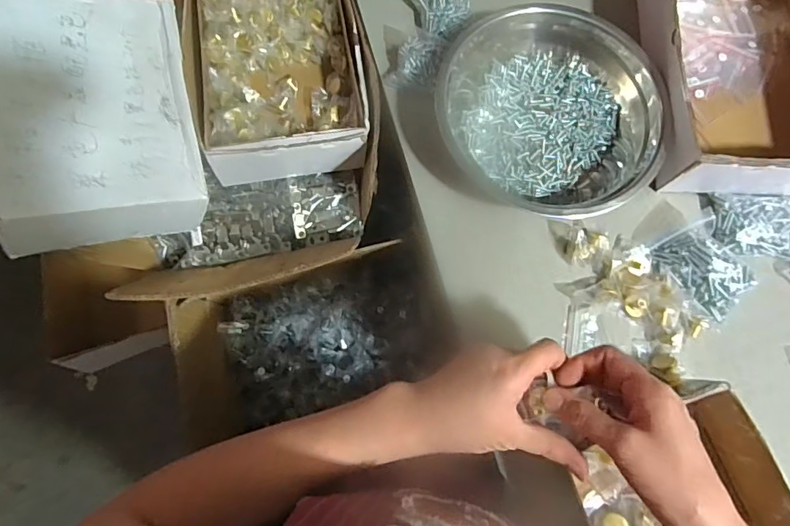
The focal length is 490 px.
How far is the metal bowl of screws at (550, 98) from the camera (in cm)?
56.1
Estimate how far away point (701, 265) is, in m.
0.512
